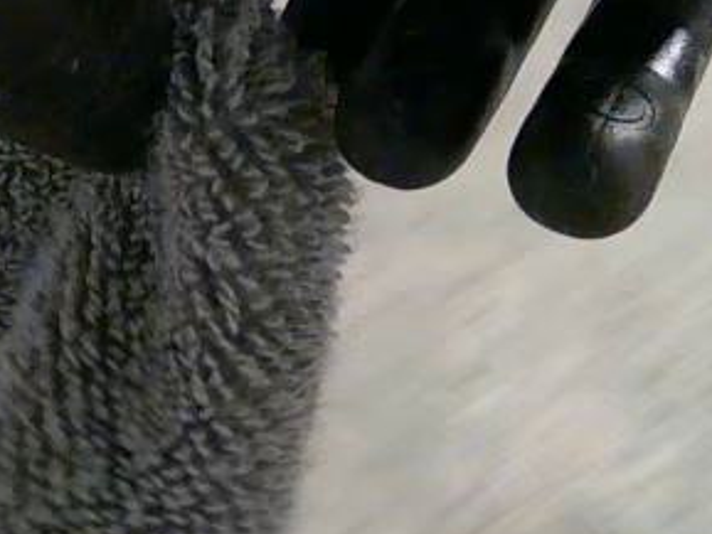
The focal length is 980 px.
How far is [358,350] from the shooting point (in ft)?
1.954

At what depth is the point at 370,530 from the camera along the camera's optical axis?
562 mm

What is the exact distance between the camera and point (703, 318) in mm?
613

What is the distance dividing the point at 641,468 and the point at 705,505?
0.131ft

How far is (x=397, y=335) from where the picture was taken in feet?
1.968

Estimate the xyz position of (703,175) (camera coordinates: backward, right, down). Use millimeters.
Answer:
(-646, 224, -59)

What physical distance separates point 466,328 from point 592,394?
83 millimetres

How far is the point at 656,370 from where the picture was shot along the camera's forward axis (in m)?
0.601

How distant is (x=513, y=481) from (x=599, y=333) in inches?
4.19

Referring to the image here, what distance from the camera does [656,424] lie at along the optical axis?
1.934ft

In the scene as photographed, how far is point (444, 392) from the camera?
0.590 m

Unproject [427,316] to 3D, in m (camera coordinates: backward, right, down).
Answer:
(-0.605, 0.043, 0.030)

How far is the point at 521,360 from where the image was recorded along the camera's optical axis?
0.599 meters

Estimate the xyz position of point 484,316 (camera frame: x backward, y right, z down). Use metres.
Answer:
(-0.606, 0.078, 0.030)

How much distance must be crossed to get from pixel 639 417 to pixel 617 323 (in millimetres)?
58

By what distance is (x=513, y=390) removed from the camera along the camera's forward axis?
592 mm
